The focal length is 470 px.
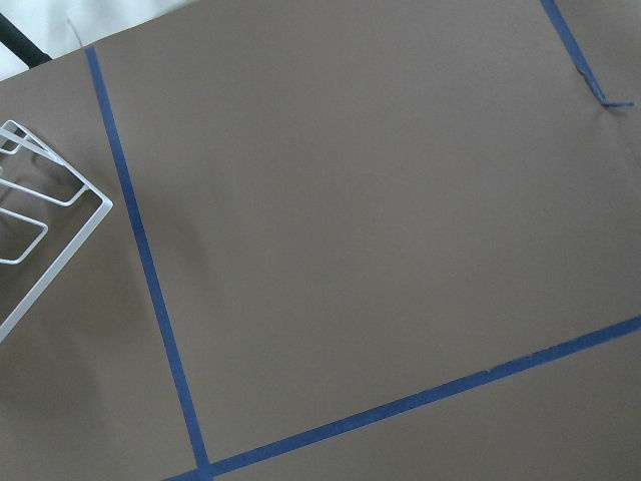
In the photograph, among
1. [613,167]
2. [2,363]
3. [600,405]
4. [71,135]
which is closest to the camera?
[600,405]

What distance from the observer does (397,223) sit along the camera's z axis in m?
0.382

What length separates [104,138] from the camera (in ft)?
1.396

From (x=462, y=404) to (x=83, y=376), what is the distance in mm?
309

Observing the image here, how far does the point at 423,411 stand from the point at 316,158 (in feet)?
0.725

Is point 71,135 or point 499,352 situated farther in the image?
point 71,135

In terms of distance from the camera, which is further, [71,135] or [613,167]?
[71,135]

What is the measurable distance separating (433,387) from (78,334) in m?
0.297

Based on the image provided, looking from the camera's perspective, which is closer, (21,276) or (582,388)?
(582,388)

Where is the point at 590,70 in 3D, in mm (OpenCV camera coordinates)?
(224, -143, 386)

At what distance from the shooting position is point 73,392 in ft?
1.276

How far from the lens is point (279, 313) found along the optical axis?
381mm

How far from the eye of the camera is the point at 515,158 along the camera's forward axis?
1.248 ft

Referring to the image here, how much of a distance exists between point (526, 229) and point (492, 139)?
79mm

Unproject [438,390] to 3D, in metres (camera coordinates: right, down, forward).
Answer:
(0.090, 0.113, 0.358)

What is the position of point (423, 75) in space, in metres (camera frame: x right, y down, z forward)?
(0.088, -0.144, 0.401)

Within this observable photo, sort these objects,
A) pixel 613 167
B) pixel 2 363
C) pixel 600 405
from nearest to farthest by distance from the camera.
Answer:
pixel 600 405
pixel 613 167
pixel 2 363

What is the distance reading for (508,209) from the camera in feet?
1.228

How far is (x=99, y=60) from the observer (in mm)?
440

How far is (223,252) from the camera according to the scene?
0.395 m

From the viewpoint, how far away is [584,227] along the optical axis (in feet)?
1.199

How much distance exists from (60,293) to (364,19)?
360 mm

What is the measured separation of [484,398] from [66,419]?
33.8cm
